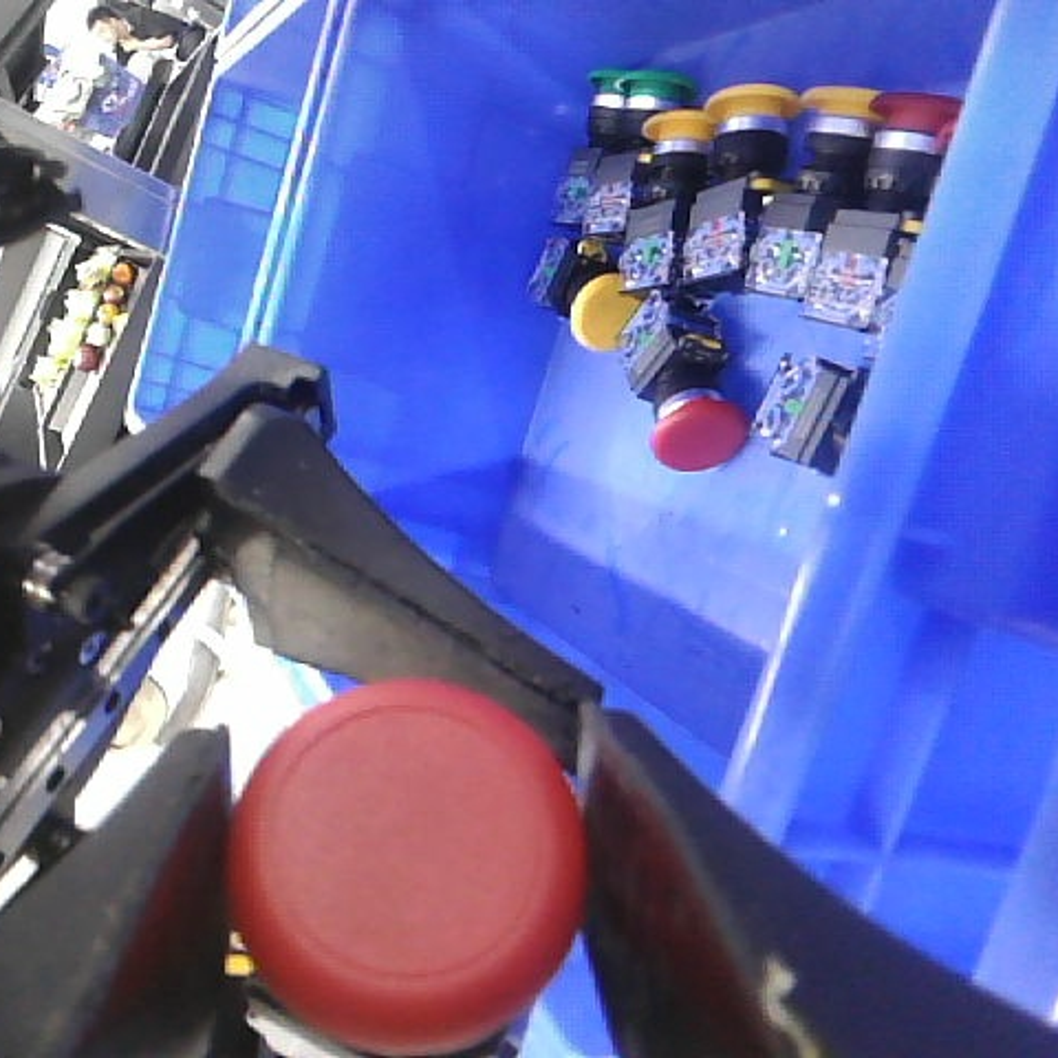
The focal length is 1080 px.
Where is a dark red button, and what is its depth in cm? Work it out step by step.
Pixel: (408, 871)
Edges: (230, 868), (585, 868)
Size in the image = 585 - 230 = 355 px
Physical size: about 3.2 cm
Distance = focal length * physical size / size in the image = 1080 * 3.2 / 355 = 9.7 cm
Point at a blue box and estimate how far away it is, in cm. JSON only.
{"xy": [860, 644], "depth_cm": 17.5}
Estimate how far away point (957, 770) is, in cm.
18.7
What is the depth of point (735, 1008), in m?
0.067
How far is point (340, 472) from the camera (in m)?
0.193
